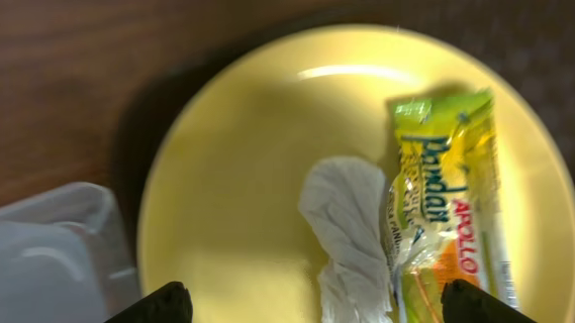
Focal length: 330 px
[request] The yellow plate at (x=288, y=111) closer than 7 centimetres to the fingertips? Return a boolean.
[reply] False
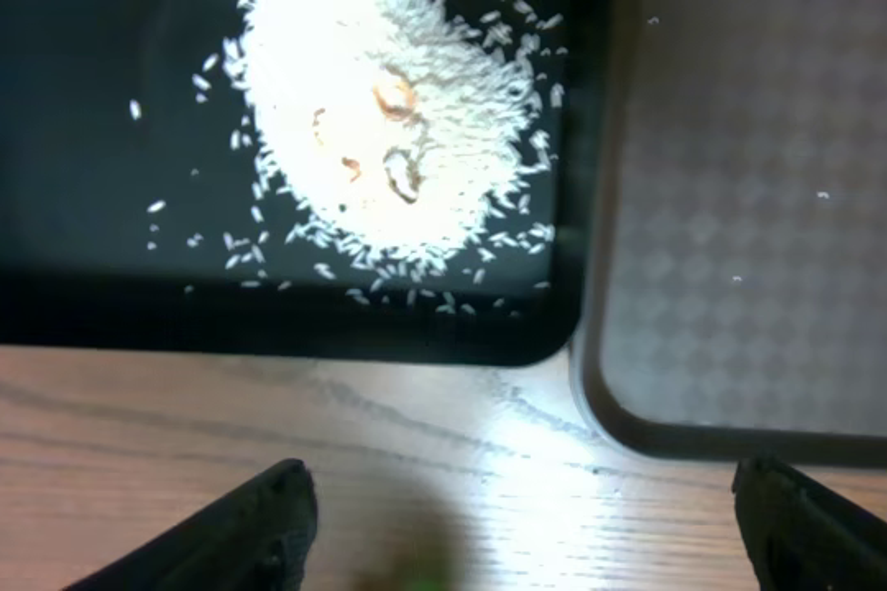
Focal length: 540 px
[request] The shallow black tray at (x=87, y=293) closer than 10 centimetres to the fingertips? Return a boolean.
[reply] False
